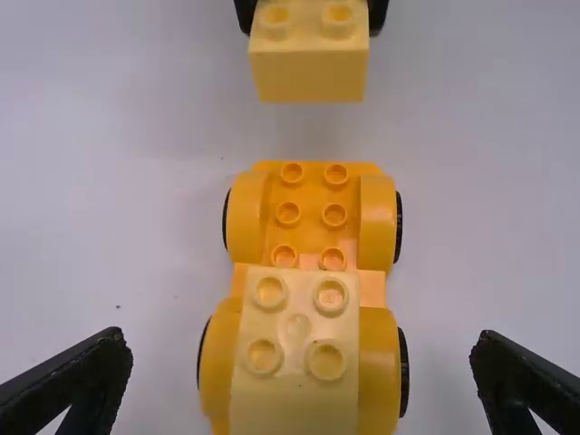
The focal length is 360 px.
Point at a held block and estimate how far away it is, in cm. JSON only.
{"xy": [309, 73], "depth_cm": 9.6}
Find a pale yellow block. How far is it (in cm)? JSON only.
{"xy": [296, 399], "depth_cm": 8.6}
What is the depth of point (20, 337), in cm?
13.6
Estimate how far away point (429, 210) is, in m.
0.145
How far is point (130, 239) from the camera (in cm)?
14.9
